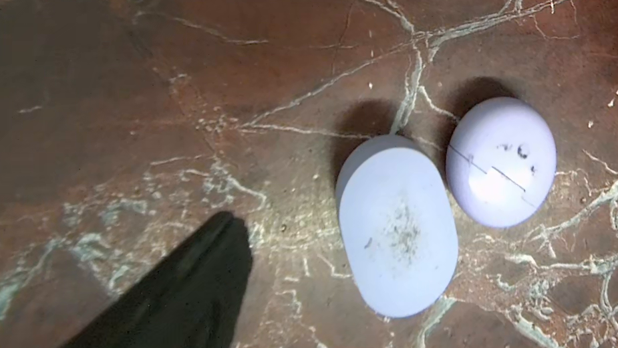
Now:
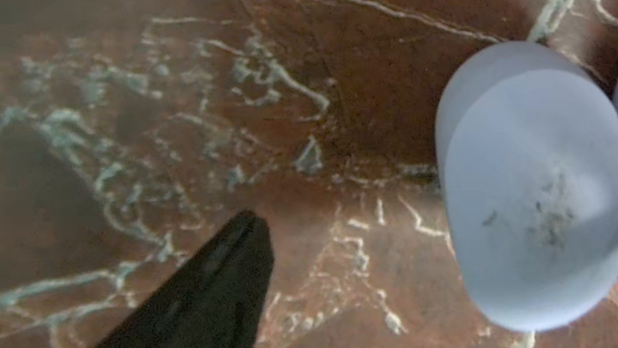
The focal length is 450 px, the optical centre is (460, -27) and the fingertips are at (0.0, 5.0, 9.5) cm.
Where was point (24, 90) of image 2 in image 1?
[64, 225]
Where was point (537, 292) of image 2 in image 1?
[404, 285]
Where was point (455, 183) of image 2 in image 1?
[345, 225]
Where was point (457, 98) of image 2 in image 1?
[343, 176]
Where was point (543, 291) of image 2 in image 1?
[408, 284]
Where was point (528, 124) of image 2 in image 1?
[383, 182]
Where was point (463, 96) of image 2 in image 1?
[346, 174]
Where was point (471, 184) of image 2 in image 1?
[354, 224]
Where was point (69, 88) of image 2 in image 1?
[94, 218]
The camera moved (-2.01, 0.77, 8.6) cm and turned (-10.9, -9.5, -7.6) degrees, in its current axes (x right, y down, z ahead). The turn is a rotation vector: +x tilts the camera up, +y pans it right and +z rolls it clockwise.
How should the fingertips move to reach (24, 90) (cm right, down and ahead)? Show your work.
Match in image 1: (64, 225)
Lens distortion: small
Without the rotation = (64, 225) rotated by (10.9, 9.5, 7.6) degrees = (182, 62)
Parallax in x = 182 - 24 = 158 px
Pixels from centre = 182 - 460 = -278 px
Depth = (focal length * move right - pixels from centre * move ahead) / parallax = (450 * (-2.01) - (-278) * 8.6) / 158 = (-904.5 - (-2390.8)) / 158 = 1486.3 / 158 = 9.4 cm
Right of the camera ≈ -9.2 cm
Down from the camera ≈ 2.3 cm
From the fingertips = (right, down, depth) - fingertips = (-9.2, 2.3, 9.4) - (0.0, 5.0, 9.5) = (-9.2, -2.7, -0.1) cm
Between the fingers? no
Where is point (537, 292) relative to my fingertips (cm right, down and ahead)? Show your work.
Match in image 1: (404, 285)
Lens distortion: small, but non-square pixels can throw off triangulation
Depth ≈ 9.6 cm
Right of the camera ≈ 1.7 cm
Down from the camera ≈ 6.4 cm
From the fingertips = (right, down, depth) - fingertips = (1.7, 6.4, 9.6) - (0.0, 5.0, 9.5) = (1.7, 1.4, 0.1) cm
Between the fingers? maybe
